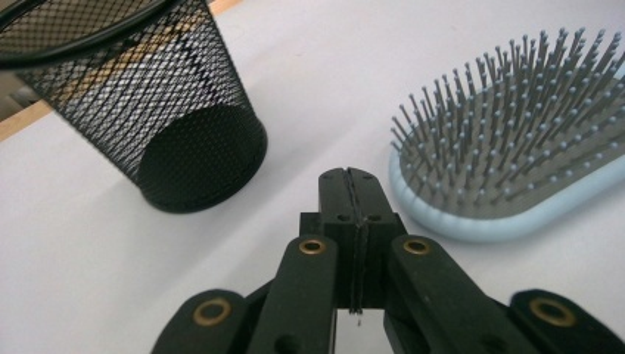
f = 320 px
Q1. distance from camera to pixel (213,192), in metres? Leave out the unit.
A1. 0.169

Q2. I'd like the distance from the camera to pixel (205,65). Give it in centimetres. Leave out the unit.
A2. 13.3

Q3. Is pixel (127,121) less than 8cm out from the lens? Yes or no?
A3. no

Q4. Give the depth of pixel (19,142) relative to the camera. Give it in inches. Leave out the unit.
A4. 10.1

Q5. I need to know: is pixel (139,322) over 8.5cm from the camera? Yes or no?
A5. yes

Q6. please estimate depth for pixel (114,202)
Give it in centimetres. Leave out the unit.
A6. 19.1

